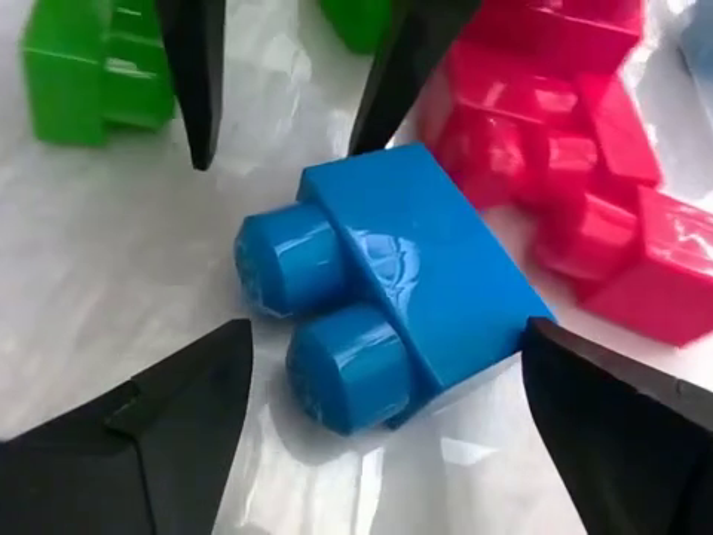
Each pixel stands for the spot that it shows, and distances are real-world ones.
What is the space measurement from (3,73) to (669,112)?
29.5 centimetres

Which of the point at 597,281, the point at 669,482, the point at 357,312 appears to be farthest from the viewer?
the point at 597,281

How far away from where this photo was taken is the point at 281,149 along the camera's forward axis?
0.17 m

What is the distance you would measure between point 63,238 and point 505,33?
0.504ft

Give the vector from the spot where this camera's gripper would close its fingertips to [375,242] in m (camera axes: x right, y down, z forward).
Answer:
(-0.001, -0.024, 0.003)

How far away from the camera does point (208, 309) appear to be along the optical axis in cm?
12.8

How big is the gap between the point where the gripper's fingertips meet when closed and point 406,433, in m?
0.03

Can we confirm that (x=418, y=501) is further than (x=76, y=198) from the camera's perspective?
No

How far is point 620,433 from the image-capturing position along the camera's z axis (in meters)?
0.07

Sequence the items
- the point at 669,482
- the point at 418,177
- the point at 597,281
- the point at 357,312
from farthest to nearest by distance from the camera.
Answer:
1. the point at 597,281
2. the point at 418,177
3. the point at 357,312
4. the point at 669,482

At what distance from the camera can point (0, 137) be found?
0.14 meters

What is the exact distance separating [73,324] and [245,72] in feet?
0.39

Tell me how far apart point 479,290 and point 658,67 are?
0.25 meters

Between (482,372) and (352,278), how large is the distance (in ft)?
0.12

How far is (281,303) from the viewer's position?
11.2cm

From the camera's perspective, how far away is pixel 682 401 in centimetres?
6.8

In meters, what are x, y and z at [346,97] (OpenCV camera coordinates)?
(-0.004, -0.069, 0.193)

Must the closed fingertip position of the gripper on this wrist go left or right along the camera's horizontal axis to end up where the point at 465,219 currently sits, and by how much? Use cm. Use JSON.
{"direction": "right", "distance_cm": 2.2}

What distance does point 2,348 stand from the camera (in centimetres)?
10.9

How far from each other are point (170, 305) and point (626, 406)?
0.10 meters

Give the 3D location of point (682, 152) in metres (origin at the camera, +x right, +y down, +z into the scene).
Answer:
(0.154, -0.054, 0.232)

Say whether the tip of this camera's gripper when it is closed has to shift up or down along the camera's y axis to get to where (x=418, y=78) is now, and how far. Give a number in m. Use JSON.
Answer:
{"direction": "up", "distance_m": 0.066}

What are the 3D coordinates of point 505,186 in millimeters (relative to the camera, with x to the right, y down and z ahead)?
(46, -25, 151)

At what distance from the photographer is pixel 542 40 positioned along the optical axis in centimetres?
16.3

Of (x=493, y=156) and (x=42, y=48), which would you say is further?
(x=493, y=156)

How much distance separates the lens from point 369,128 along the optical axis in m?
0.13

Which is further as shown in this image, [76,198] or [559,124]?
[559,124]
